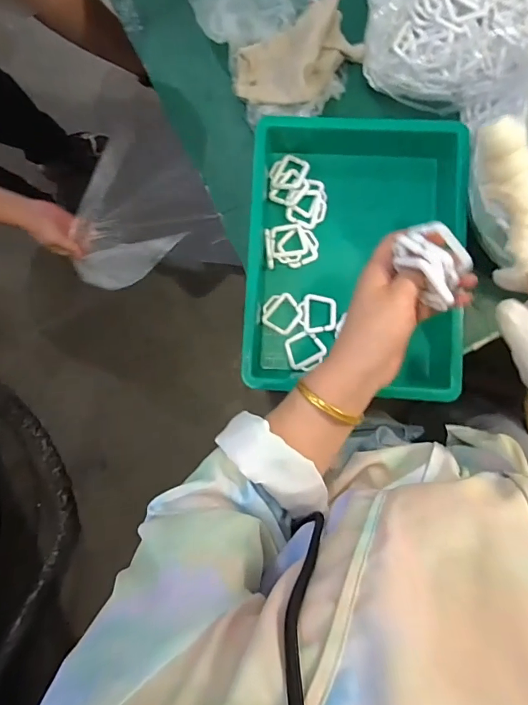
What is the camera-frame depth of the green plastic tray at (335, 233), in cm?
57.7
